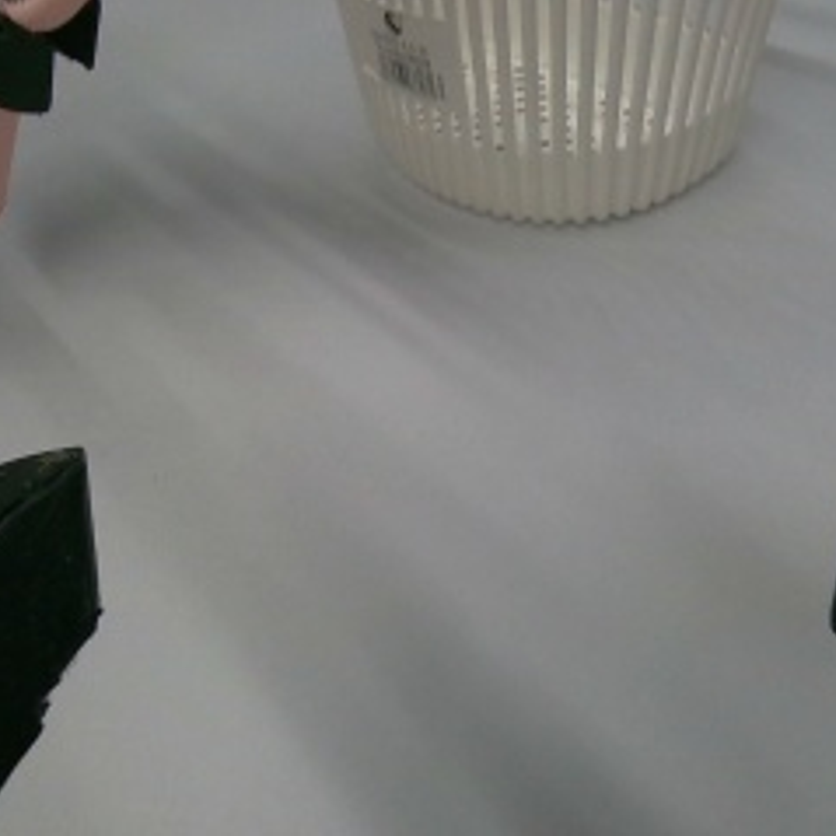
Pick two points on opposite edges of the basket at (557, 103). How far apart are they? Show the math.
Actual span ≈ 12.9 cm
Edge pixels: (369, 110), (746, 110)
Span in pixels = 746 - 369 = 377 px
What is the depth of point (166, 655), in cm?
19.4
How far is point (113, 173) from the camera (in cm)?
34.0
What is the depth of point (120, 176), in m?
0.338
